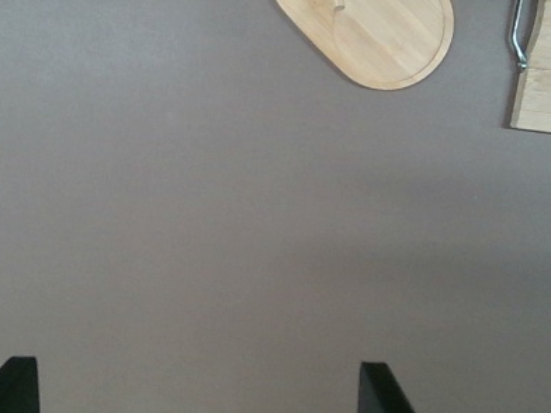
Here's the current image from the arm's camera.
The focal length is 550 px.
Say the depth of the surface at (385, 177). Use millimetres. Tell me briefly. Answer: The camera sees the surface at (385, 177) at a depth of 625 millimetres.
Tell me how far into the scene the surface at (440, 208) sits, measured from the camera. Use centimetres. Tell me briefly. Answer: The depth of the surface at (440, 208) is 63.4 centimetres.
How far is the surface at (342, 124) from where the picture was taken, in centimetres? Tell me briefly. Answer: The surface at (342, 124) has a depth from the camera of 61.2 centimetres.
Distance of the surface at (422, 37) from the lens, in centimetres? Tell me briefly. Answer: The surface at (422, 37) is at a depth of 59.0 centimetres.
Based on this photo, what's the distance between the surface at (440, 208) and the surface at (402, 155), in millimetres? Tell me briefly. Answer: A string stretched from the surface at (440, 208) to the surface at (402, 155) would measure 76 millimetres.
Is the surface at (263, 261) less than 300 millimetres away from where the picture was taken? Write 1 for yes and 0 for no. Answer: 0
